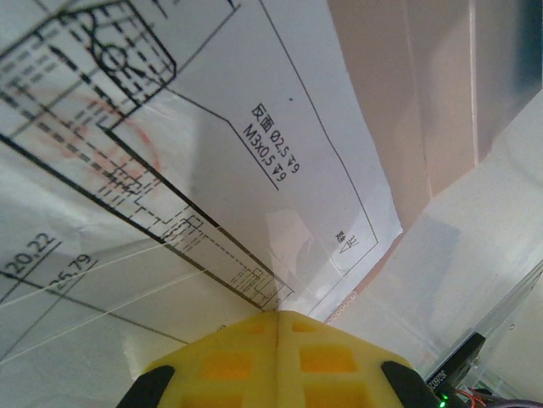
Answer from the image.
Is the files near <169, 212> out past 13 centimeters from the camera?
no
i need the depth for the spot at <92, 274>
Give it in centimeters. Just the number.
6.2
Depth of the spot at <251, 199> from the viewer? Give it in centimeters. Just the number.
7.2
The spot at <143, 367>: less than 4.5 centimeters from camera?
no
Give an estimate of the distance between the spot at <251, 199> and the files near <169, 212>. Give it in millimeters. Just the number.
18
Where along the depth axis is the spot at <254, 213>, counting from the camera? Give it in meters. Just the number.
0.074
